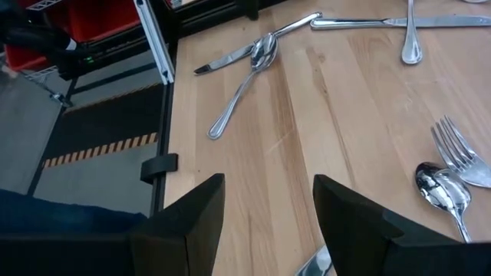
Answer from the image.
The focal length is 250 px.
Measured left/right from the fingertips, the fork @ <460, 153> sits 194 millimetres right.
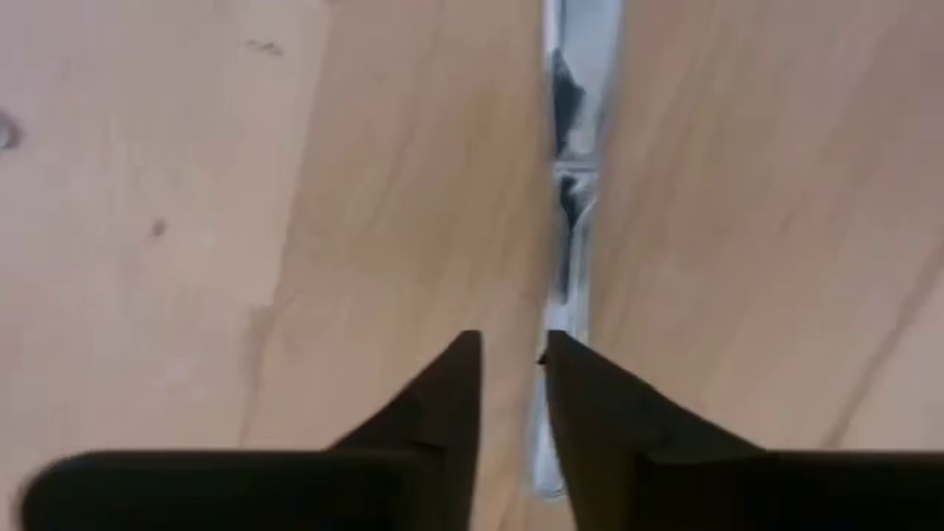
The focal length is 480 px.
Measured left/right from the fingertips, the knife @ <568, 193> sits 16 millimetres right.
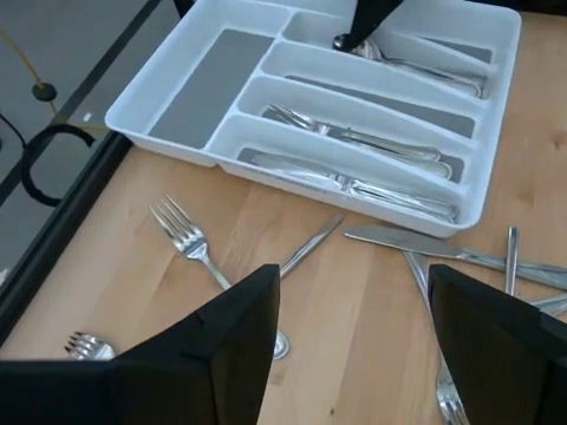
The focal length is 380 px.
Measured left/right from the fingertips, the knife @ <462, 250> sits 118 millimetres right.
